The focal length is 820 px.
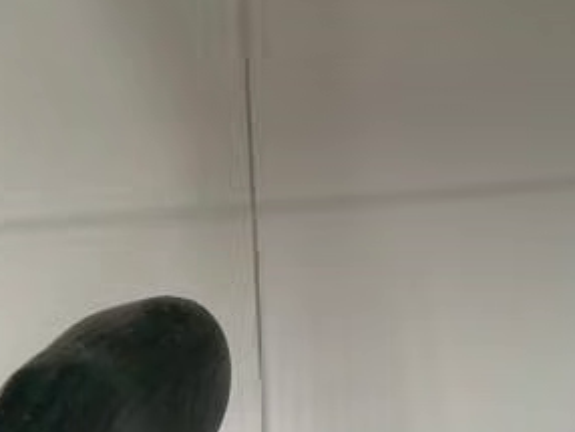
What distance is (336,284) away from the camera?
794 mm

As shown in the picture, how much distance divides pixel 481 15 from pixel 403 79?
12.2 cm

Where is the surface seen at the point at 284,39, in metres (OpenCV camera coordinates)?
(-0.001, -0.187, 0.898)

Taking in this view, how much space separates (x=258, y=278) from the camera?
2.625ft

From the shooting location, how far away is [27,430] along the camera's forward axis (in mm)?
67

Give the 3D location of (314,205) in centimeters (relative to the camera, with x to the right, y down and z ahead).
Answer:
(2.9, -0.9, 82.7)

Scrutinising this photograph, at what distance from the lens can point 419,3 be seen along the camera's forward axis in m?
0.91

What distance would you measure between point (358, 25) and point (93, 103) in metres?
0.29

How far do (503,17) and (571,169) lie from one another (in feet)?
0.64

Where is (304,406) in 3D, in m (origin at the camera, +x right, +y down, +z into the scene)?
(0.016, 0.174, 0.738)

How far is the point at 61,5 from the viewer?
923 mm

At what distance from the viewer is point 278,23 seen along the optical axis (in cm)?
90.6

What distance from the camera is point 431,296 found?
787 millimetres

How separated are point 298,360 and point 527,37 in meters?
0.44

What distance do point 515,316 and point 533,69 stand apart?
0.911 ft

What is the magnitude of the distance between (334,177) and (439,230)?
118mm

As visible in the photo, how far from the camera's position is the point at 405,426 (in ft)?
2.39

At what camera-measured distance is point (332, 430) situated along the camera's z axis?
0.73m
